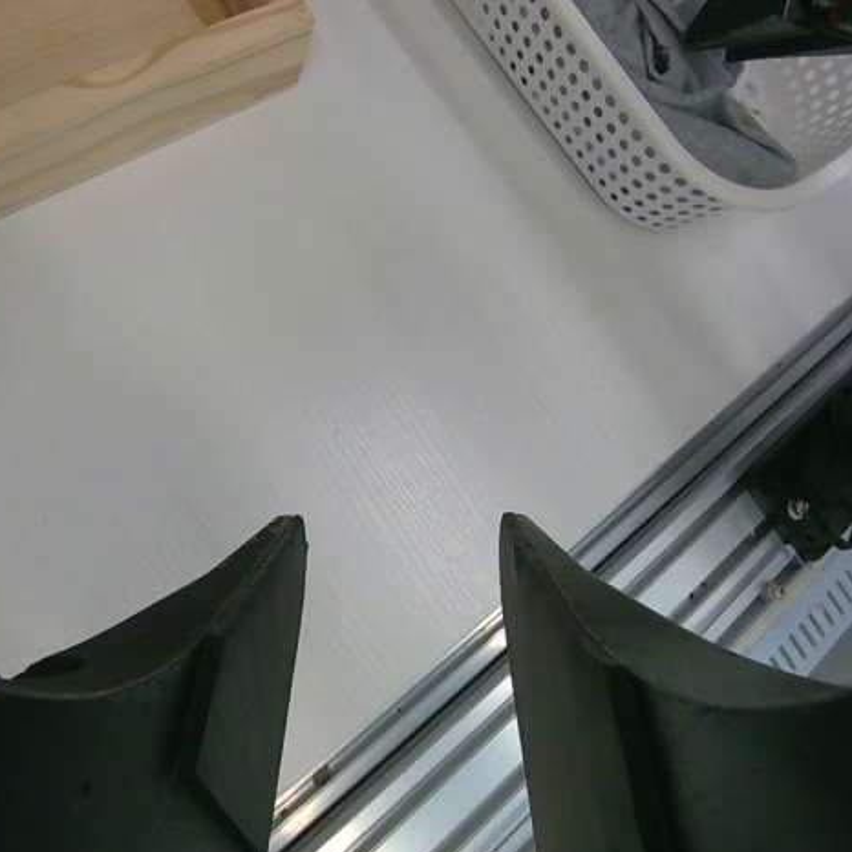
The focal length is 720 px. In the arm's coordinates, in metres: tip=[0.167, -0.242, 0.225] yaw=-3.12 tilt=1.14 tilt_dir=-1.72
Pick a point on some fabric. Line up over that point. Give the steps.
Fabric: at (684, 83)
Going straight down, the gripper lands at: (261, 578)
Error right in the picture ≈ 0.220 m
Error up in the picture ≈ 0.278 m
Picture right, in the arm's axes = (cos(yaw), sin(yaw)) = (cos(-3.12), sin(-3.12)) = (-1.000, -0.022)
Picture up, in the arm's axes = (-sin(yaw), cos(yaw)) = (0.022, -1.000)
Move = error right · picture right + error up · picture up = 0.220 · (-1.000, -0.022) + 0.278 · (0.022, -1.000) = (-0.214, -0.283) m
New position = tip + move = (0.167, -0.242) + (-0.214, -0.283) = (-0.047, -0.525) m
Length of the move = √((-0.214)² + (-0.283)²) = 0.355 m
Lined up before moving (within 0.02 m)? 0.355 ≥ 0.02, so no
